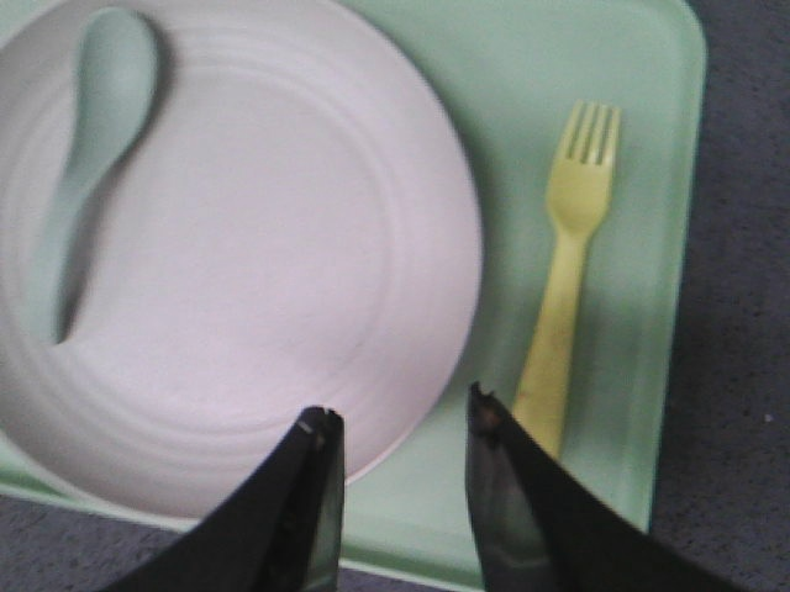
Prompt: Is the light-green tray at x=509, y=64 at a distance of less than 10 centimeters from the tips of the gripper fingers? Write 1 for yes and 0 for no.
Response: 0

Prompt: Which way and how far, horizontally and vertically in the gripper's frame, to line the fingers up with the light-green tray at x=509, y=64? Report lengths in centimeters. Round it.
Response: Move 5 centimeters to the right and 7 centimeters up.

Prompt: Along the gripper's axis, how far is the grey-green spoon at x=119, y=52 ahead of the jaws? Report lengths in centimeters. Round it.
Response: 18 centimeters from the fingertips.

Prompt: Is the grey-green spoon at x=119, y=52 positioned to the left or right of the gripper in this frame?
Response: That's left.

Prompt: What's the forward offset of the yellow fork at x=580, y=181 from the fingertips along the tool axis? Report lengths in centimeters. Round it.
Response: Approximately 16 centimeters.

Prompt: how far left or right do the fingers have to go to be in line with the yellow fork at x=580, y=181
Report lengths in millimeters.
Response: I'd say 77 millimeters to the right.

